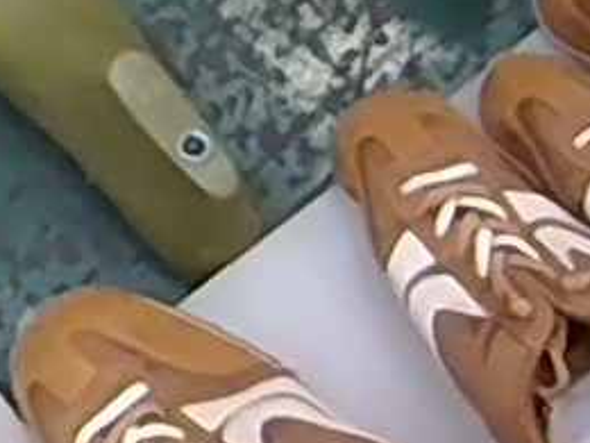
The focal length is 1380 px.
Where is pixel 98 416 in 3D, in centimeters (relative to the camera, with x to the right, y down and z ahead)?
(-8.4, 8.4, 59.2)

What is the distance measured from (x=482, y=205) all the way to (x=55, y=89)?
0.719 feet

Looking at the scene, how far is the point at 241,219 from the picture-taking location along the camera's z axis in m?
0.698

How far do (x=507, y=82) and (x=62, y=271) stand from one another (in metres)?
0.248

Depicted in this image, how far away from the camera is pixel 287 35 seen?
0.782 metres

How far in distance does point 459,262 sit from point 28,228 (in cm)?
23.7

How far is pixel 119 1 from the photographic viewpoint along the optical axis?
78.1 cm

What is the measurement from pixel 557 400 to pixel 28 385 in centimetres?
24.0

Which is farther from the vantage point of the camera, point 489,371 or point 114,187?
point 114,187

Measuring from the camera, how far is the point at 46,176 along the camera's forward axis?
73.9 cm

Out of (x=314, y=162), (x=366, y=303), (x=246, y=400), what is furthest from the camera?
(x=314, y=162)

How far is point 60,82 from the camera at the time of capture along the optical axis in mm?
684

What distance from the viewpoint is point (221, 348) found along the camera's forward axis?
622 millimetres

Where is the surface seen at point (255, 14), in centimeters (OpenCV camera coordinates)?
(-2.3, -11.8, 78.6)

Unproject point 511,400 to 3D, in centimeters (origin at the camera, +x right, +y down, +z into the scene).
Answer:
(9.2, 7.6, 59.7)

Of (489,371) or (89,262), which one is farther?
(89,262)

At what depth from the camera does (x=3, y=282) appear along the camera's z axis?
709 mm

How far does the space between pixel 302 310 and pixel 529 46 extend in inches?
7.66

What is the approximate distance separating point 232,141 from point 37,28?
12.5cm

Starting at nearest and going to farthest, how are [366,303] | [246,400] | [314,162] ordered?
[246,400] < [366,303] < [314,162]

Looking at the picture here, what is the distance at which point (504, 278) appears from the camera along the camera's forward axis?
0.612 meters

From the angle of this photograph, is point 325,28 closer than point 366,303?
No

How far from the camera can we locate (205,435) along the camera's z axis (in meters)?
0.584
